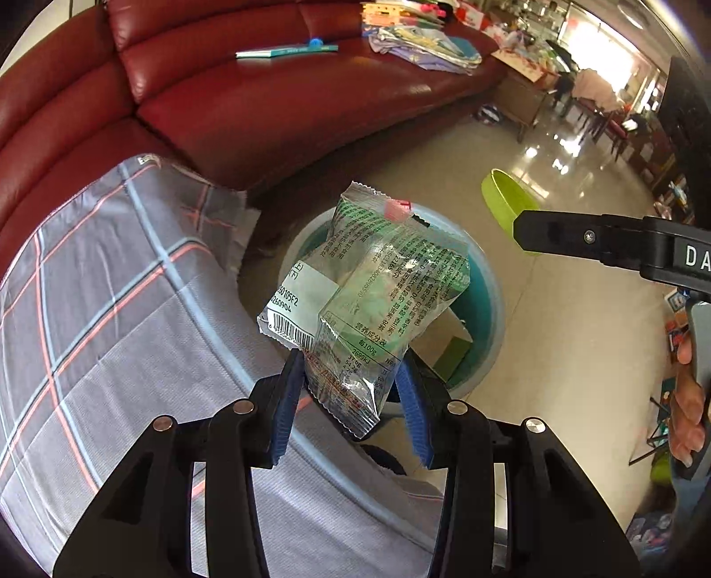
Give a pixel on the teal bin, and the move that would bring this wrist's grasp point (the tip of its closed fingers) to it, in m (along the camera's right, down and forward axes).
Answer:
(487, 307), offset (0.155, -0.015, 0.146)

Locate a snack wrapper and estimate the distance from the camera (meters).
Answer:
[369,285], 0.106 meters

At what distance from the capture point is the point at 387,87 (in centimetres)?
57.1

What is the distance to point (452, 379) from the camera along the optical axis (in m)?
0.259

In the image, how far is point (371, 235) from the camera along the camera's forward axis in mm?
115

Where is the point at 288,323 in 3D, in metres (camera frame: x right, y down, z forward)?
(-0.026, 0.015, 0.119)

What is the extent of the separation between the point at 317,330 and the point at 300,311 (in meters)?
0.012

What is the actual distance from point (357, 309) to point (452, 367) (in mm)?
216

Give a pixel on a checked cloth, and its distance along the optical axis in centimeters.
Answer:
(111, 285), 17.2 centimeters

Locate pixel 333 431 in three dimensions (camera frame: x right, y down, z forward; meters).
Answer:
(-0.009, 0.087, 0.153)

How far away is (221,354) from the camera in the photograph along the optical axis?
160 millimetres

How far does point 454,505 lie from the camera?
4.2 centimetres

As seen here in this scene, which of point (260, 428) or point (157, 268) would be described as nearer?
point (260, 428)

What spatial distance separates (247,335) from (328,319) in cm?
8.8

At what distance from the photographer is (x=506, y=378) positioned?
2.167 feet

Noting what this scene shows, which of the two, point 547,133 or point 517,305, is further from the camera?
point 547,133

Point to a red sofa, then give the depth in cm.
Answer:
(276, 102), 44.9 cm

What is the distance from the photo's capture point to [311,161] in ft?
1.702

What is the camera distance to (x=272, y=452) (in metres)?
0.064

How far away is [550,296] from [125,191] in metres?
1.164

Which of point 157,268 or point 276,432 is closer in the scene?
point 276,432
